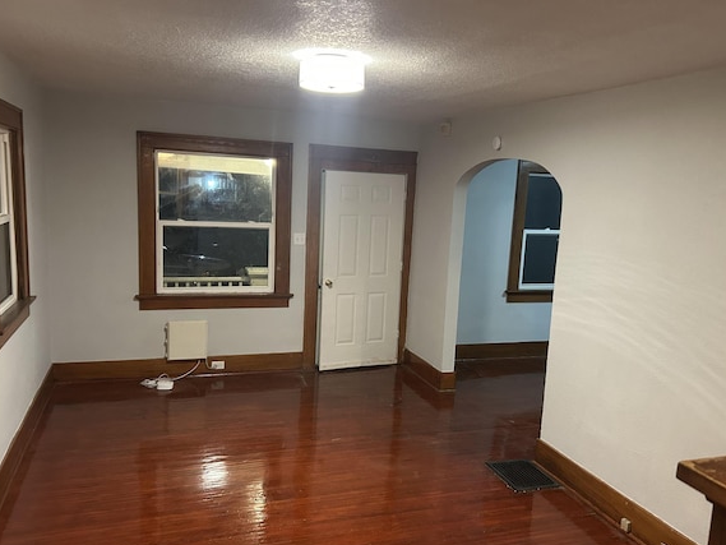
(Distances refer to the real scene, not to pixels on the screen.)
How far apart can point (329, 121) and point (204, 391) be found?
8.48ft

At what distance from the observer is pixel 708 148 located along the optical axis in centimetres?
256

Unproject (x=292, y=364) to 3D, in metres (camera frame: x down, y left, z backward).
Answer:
(0.87, 0.66, -5.40)

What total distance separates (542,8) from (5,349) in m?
3.14

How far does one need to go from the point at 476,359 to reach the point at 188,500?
3589 mm

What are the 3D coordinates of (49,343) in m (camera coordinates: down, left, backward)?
(0.58, 2.54, -4.66)

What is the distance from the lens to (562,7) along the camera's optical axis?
1.82 metres

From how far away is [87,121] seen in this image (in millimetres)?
4582

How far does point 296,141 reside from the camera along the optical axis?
5.10m

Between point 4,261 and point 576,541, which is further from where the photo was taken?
point 4,261

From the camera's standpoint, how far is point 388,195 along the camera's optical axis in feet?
17.7

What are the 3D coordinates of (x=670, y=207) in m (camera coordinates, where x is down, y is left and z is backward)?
(-0.31, -1.49, -2.75)

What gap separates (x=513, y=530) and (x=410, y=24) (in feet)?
8.19

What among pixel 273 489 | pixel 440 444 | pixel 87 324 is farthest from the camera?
pixel 87 324

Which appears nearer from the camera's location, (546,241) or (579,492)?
(579,492)

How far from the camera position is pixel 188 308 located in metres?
5.03

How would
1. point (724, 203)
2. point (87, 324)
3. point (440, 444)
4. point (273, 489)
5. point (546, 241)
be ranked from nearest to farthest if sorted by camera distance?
point (724, 203) < point (273, 489) < point (440, 444) < point (87, 324) < point (546, 241)

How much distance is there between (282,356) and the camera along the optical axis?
537cm

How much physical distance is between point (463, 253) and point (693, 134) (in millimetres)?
3165

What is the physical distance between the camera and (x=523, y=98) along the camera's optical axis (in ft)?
11.9

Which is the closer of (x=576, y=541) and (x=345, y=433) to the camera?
(x=576, y=541)

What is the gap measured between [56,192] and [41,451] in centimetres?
205

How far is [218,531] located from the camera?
2.84 meters
